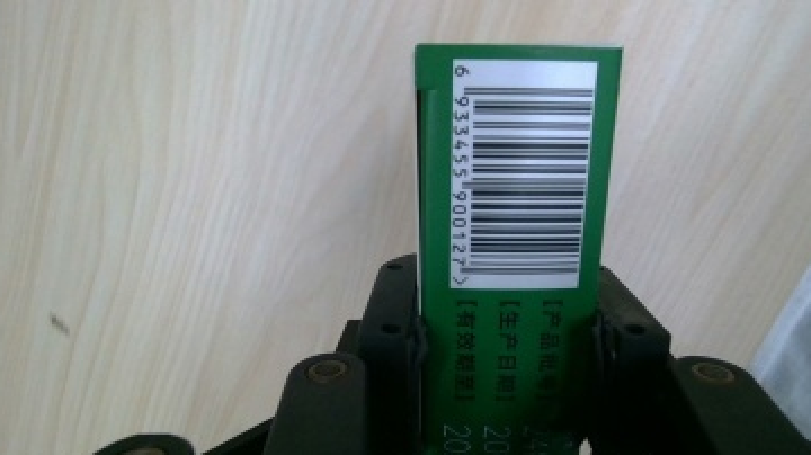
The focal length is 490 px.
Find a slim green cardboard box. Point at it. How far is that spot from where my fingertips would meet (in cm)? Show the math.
Where the fingertips would meet: pixel (489, 303), depth ≈ 11.4 cm
Slim green cardboard box: pixel (517, 100), depth ≈ 7.3 cm
Ahead = object depth - fingertip depth = 7.3 - 11.4 = -4.1 cm
Right of the fingertips ≈ 0.1 cm
Down from the fingertips ≈ -3.3 cm
Distance = √(ahead² + right² + down²) = √((-4.1)² + 0.1² + (-3.3)²) = 5.3 cm
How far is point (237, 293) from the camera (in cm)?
28.1
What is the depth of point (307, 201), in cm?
26.6
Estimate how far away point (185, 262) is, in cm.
27.9
